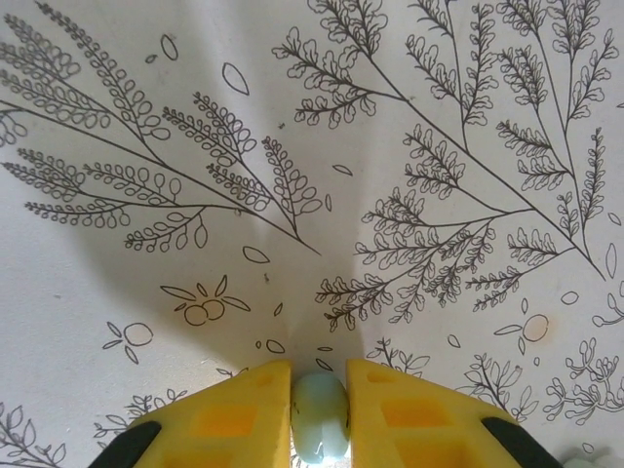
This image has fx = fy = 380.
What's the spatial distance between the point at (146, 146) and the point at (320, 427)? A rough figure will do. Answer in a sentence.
They're about 0.07 metres apart.

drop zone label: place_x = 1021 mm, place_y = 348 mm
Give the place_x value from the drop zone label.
1021 mm

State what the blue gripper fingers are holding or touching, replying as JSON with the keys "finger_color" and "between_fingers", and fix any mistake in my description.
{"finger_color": "yellow, not blue", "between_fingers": "a shiny, rounded pale green object"}

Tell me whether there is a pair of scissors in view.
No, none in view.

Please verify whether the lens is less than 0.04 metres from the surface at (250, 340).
No

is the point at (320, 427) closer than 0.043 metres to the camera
No

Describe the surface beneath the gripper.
A pale surface printed with dark leafy branches

